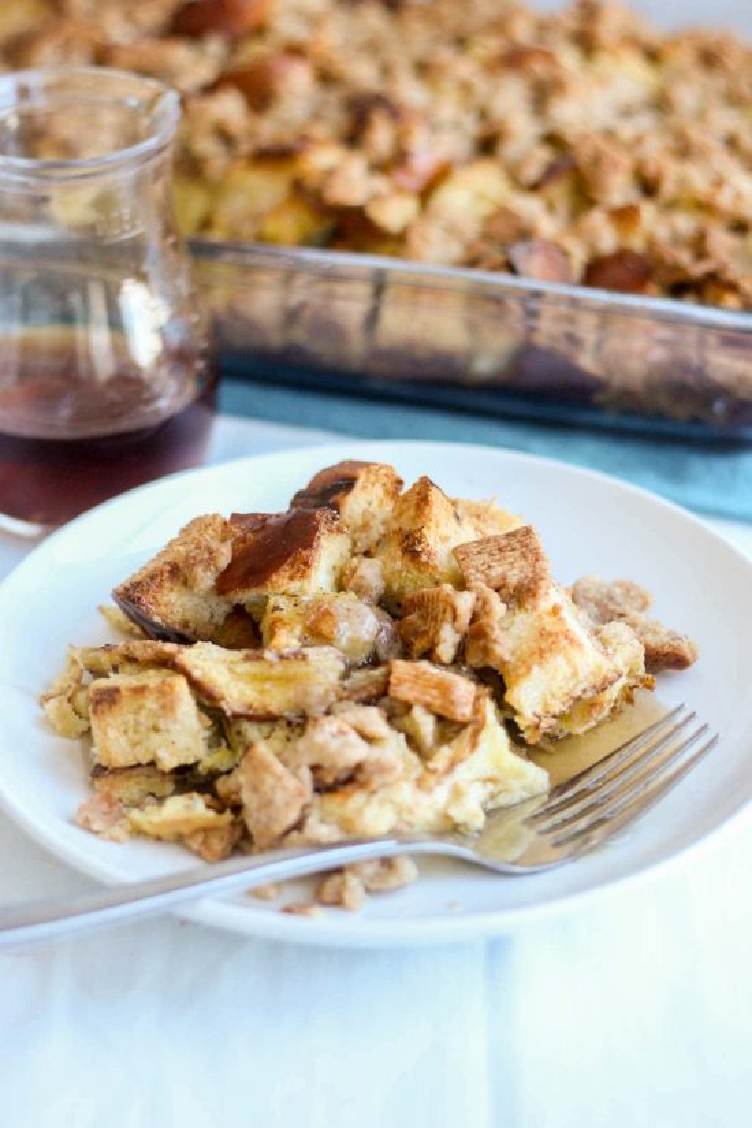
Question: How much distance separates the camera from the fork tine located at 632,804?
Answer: The fork tine located at 632,804 sits about 44.0 centimeters away.

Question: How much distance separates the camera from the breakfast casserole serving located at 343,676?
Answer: The breakfast casserole serving located at 343,676 sits about 44.5 centimeters away.

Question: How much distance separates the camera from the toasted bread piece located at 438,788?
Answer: The toasted bread piece located at 438,788 sits about 42.2 centimeters away.

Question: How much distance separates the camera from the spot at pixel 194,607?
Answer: The spot at pixel 194,607 sits about 47.6 centimeters away.

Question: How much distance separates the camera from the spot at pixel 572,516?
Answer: The spot at pixel 572,516 sits about 54.7 centimeters away.

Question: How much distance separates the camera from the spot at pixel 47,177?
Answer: The spot at pixel 47,177 sits about 53.3 centimeters away.

